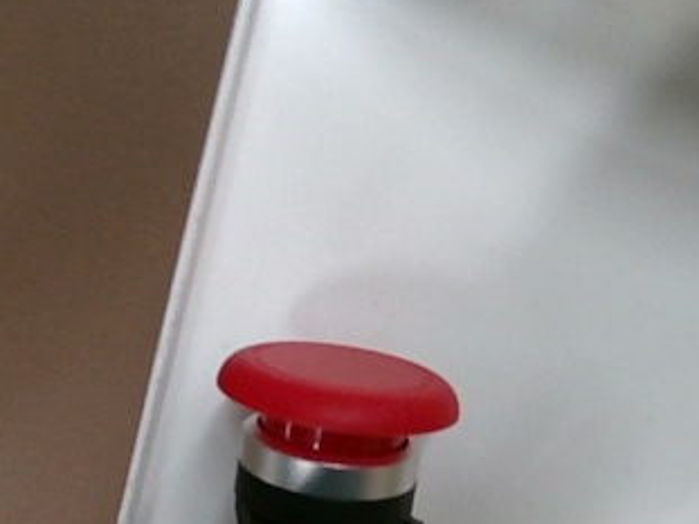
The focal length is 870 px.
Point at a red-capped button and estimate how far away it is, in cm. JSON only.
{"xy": [333, 401], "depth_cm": 12.5}
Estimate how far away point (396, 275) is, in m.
0.14
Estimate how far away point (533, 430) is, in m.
0.15
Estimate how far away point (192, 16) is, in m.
0.28
